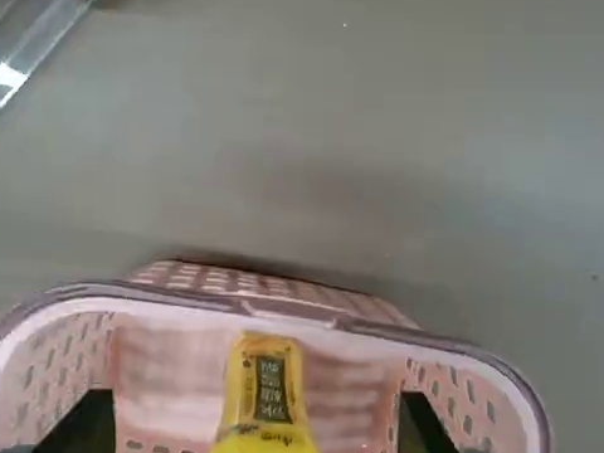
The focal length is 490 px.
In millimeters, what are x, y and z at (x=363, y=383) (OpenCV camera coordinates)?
(53, 136, 422)

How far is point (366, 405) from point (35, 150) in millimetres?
346

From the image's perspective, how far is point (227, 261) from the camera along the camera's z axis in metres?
0.40

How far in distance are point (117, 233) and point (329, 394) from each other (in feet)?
0.74

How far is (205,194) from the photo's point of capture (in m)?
0.39

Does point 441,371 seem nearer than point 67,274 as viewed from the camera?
Yes

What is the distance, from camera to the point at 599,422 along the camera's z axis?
457 mm

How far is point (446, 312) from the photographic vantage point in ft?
1.40

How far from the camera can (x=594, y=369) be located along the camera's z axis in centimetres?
44.8

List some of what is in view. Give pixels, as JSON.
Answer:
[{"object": "pink basket", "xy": [58, 325]}]

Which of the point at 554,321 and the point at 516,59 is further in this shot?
the point at 554,321

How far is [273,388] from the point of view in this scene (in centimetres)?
31.0

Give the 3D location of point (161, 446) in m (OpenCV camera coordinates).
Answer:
(-0.117, 0.183, 0.397)

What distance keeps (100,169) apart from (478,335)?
13.74 inches

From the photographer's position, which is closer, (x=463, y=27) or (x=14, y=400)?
(x=14, y=400)

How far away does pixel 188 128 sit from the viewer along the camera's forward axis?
382mm

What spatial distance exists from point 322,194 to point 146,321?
0.585ft

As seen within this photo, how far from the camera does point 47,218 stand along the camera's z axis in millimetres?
382
